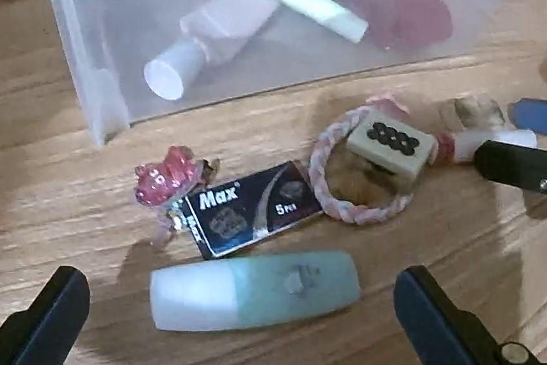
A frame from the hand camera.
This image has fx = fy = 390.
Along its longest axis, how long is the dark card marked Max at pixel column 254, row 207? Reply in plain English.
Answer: The actual length of the dark card marked Max at pixel column 254, row 207 is close to 5.2 centimetres.
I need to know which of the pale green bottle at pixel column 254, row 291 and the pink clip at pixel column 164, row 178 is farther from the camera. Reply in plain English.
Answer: Between the pale green bottle at pixel column 254, row 291 and the pink clip at pixel column 164, row 178, the greater distance from the camera belongs to the pink clip.
